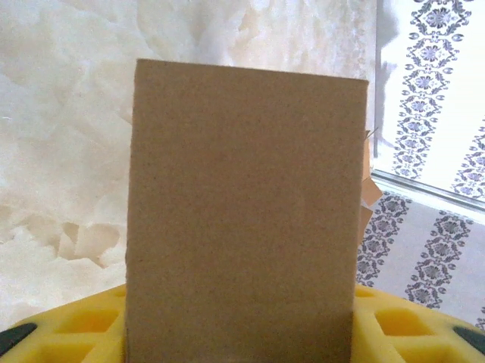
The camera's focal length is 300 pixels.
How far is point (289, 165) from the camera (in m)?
0.061
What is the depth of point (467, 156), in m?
0.587
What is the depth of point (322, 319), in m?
0.063
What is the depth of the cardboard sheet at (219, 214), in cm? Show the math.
Real size ≈ 4.7 cm
Endpoints: (129, 210), (358, 222)
Size in the image = √((358 - 129)² + (222 - 210)²) = 229 px
Distance from the camera = focal length × real size / size in the image = 300 × 4.7 / 229 = 6.2 cm
